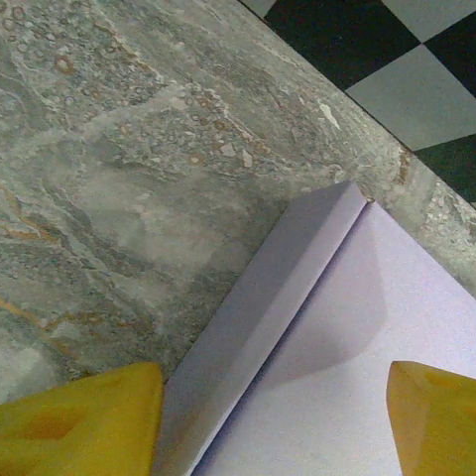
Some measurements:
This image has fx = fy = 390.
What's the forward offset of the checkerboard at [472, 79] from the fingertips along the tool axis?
2.2 inches.
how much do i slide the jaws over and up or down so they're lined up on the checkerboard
Right by 2.3 inches, up by 2.6 inches.
